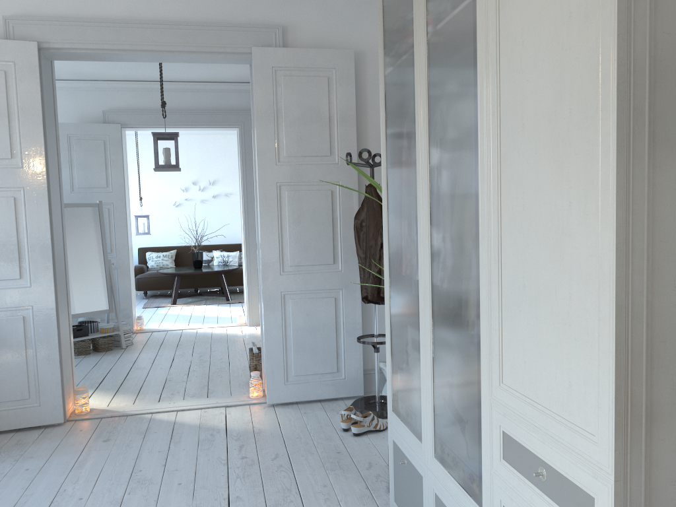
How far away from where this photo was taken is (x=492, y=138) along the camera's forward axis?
1.41 meters

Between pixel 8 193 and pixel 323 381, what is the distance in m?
2.28

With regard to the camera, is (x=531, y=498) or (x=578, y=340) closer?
(x=578, y=340)

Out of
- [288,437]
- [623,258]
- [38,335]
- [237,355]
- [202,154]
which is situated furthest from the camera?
[202,154]

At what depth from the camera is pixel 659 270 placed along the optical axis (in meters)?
1.01

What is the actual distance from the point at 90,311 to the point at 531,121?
17.7 feet

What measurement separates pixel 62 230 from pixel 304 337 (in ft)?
5.79

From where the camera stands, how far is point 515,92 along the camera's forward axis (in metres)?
1.30

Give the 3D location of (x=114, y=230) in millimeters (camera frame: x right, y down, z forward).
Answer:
(-2475, -379, 6482)

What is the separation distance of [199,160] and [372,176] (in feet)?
24.6

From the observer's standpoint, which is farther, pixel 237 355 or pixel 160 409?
pixel 237 355

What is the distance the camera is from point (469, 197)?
3.68 meters

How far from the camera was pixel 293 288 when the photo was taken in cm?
388

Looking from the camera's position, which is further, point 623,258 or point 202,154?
point 202,154

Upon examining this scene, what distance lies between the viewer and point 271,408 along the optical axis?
12.8 feet

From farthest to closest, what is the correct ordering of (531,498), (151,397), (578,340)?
(151,397)
(531,498)
(578,340)

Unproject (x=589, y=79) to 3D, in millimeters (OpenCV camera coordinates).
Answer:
(447, -329, 1042)

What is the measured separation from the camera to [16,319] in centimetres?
354

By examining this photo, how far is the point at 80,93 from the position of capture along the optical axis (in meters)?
6.41

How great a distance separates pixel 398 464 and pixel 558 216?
150 centimetres

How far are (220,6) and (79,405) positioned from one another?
2741 mm

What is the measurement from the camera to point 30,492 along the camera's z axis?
9.06ft

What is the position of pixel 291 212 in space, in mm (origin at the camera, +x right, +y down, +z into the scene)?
(-306, -337, 3846)
